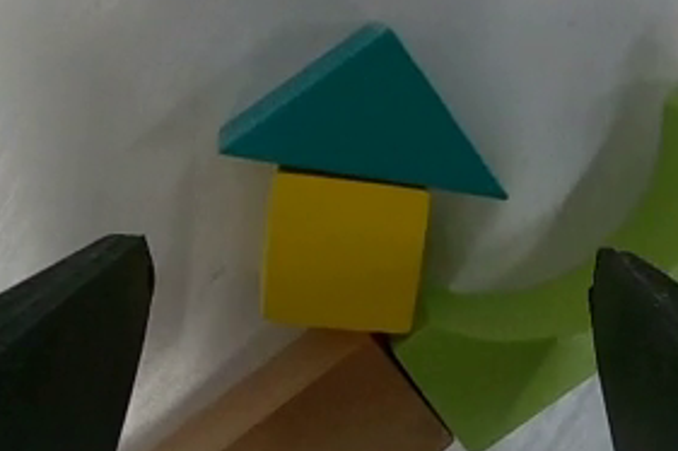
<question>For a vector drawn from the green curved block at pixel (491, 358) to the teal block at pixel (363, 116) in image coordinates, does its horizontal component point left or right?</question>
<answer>Left.</answer>
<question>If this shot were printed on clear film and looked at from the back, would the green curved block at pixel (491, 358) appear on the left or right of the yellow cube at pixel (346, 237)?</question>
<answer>Left.</answer>
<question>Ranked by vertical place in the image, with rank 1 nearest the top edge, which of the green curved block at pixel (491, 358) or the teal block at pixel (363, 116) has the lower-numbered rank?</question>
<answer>The teal block.</answer>
